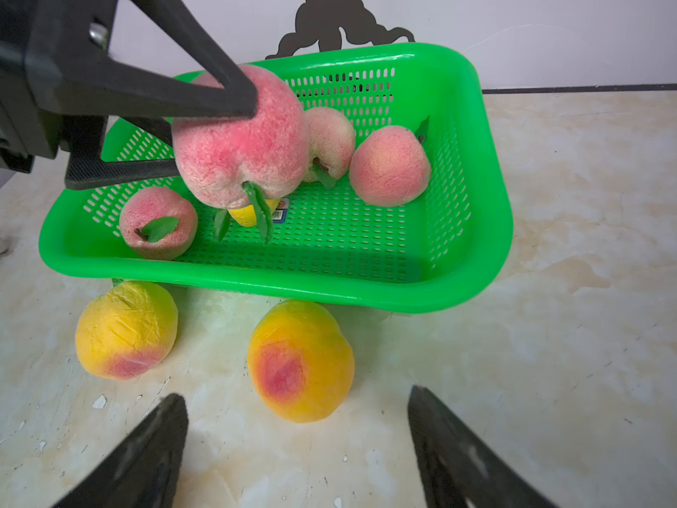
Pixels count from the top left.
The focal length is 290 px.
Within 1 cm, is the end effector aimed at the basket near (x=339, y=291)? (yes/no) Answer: No
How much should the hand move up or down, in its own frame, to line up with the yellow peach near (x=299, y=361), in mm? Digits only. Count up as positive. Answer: -54
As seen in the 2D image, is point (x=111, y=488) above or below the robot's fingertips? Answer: Below
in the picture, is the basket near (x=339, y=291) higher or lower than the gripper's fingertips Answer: Higher
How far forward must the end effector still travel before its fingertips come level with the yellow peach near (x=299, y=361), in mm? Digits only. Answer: 69
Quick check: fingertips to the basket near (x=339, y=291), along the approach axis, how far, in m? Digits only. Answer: 0.078
